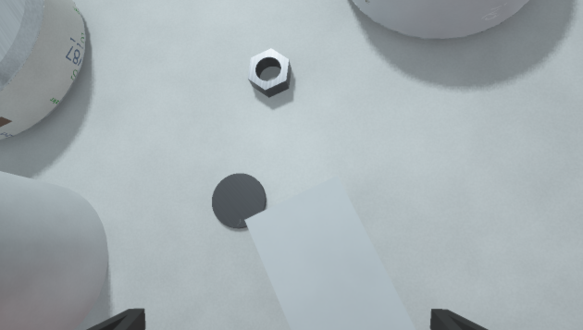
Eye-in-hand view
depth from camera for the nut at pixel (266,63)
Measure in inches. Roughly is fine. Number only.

7

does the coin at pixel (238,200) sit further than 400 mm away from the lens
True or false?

False

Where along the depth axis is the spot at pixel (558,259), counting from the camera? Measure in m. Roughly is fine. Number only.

0.14

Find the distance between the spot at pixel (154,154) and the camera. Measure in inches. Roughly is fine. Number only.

7

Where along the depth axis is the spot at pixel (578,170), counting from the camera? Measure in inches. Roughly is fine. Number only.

6

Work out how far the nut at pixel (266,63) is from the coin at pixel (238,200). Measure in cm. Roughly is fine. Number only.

6

